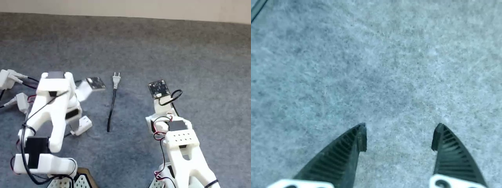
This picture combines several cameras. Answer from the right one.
Prompt: How far is the surface at x=382, y=75 away from the surface at x=472, y=83? A rough figure will do. Tell me briefly.
Response: It comes to 3 inches.

Prompt: what's the real distance the surface at x=287, y=109 to the surface at x=436, y=57
A rough figure will do. Tell me briefly.
Response: That's roughly 5 inches.

Prompt: Could you estimate how far the surface at x=436, y=57 is from the camera? A rough figure will do. Tell me briefly.
Response: Maybe 6 inches.

Prompt: Report the depth value at the surface at x=450, y=70. A rough figure will do. Tell me briefly.
Response: Roughly 6 inches.

